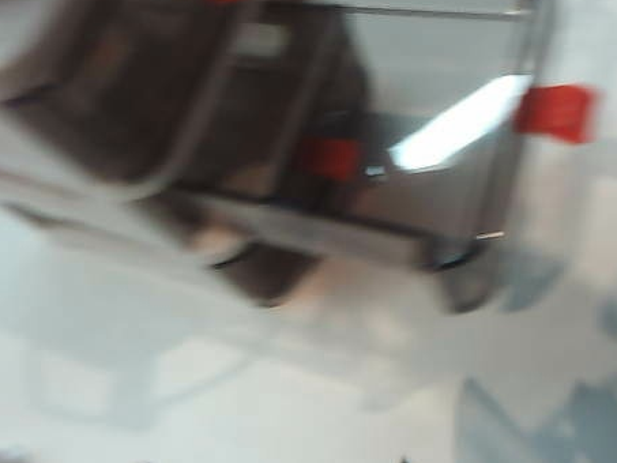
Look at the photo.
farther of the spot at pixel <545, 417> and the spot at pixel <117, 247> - The spot at pixel <117, 247>.
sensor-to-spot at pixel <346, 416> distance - 233 mm.
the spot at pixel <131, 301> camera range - 298 mm.
